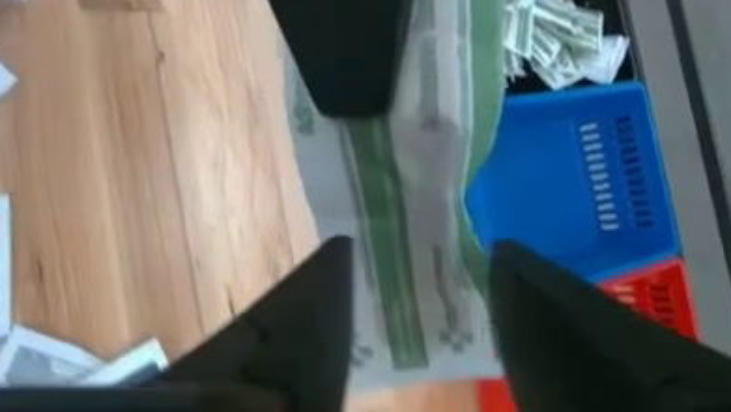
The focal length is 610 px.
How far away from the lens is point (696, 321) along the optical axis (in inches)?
15.46

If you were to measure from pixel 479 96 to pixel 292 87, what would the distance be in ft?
0.093

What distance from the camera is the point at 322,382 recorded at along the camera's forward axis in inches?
3.00

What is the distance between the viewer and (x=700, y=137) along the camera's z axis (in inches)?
73.94

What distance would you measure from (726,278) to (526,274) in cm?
208.8

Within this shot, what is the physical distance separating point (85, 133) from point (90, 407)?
0.283m

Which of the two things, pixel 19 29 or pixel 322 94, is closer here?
pixel 322 94

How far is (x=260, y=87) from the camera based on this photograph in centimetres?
33.1

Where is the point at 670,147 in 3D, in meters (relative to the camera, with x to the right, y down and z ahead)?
(0.917, -0.178, 1.811)

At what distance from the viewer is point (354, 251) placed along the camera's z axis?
0.100 meters

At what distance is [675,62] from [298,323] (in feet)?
6.869

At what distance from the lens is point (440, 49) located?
8.8 centimetres

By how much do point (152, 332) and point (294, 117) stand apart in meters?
0.236

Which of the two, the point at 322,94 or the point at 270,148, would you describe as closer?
the point at 322,94

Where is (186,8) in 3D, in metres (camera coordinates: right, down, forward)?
(-0.095, -0.105, 0.315)

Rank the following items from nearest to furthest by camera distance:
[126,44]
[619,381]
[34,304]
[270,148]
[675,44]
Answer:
[619,381], [34,304], [126,44], [270,148], [675,44]

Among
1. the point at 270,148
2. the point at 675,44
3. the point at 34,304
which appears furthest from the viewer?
the point at 675,44

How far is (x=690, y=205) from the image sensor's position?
1828mm

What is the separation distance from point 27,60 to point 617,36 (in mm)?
345

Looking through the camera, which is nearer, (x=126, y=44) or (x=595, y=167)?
(x=126, y=44)

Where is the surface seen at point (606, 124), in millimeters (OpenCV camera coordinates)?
(165, -56, 412)

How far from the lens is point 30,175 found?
0.911 ft

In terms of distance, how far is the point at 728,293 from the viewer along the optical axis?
1864 mm
